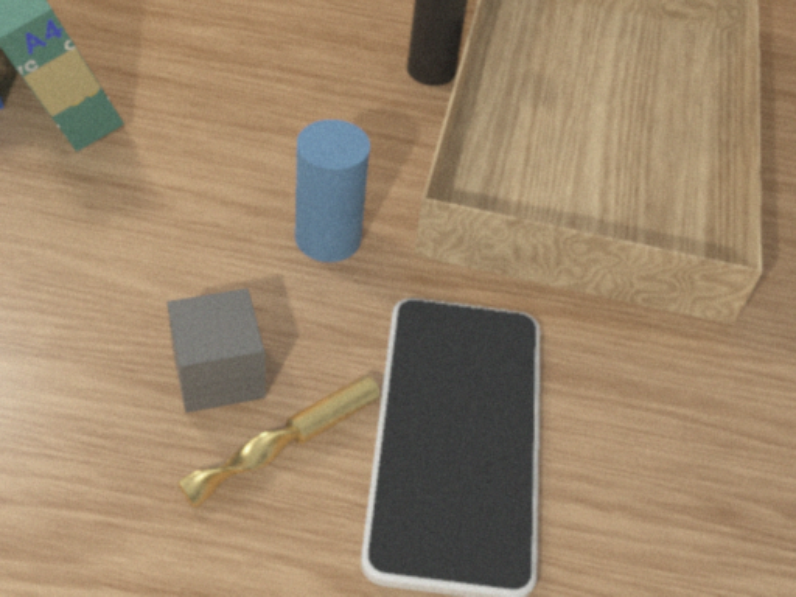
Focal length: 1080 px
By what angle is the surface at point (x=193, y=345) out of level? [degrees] 0°
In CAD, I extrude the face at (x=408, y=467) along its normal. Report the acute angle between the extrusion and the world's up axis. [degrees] 0°
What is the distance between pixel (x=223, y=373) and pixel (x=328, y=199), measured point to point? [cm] 9.6 centimeters
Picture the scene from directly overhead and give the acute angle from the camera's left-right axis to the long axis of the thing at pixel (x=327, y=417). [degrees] 38°
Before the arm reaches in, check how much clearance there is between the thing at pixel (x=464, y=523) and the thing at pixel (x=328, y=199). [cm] 3.9 centimeters
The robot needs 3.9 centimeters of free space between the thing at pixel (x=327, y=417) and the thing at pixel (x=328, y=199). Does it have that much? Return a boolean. true
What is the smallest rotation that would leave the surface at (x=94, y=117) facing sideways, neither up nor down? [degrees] 0°
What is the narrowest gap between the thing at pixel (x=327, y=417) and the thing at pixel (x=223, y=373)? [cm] 1.8 centimeters
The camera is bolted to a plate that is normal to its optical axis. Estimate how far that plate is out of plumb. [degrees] 50°
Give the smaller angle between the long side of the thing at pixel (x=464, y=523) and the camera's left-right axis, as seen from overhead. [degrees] 85°
